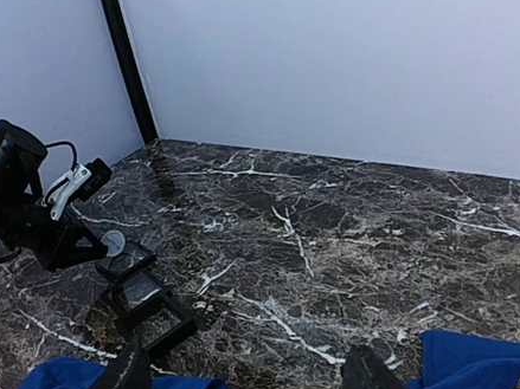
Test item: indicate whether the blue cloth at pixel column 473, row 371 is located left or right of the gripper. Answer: right
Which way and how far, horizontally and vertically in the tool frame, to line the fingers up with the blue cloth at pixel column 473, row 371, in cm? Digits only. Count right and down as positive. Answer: [14.9, 13.3]
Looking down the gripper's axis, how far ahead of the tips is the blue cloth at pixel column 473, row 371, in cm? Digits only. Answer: 7.1
